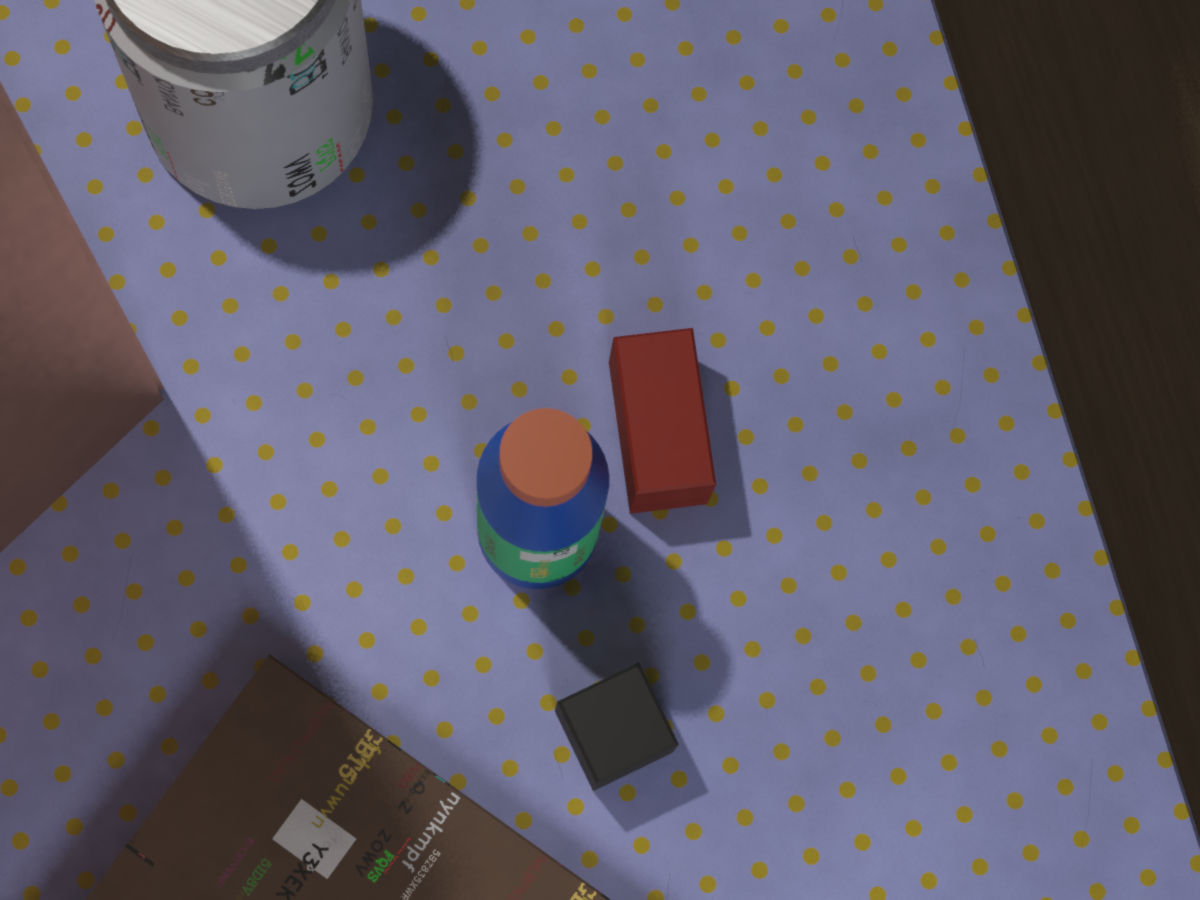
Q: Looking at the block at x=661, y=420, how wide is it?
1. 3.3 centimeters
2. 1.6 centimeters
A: 1
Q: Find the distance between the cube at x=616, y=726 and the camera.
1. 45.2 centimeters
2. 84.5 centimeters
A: 2
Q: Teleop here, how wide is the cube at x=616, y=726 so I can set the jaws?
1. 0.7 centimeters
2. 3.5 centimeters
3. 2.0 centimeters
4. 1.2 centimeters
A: 2
